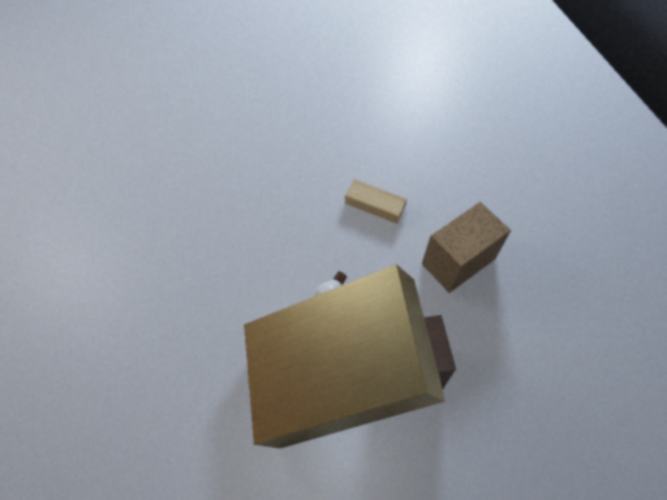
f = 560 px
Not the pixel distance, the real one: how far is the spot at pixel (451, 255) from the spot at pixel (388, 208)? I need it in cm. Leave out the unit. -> 10
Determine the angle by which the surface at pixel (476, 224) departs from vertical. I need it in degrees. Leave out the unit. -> 90
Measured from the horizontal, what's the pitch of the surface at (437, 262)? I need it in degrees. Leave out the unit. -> 90
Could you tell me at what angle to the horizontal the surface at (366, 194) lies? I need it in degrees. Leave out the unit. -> 1
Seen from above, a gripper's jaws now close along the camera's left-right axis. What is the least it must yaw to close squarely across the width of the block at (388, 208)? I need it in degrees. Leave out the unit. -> 67
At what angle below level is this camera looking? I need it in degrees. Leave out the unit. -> 60
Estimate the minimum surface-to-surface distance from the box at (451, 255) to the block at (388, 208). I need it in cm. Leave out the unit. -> 5
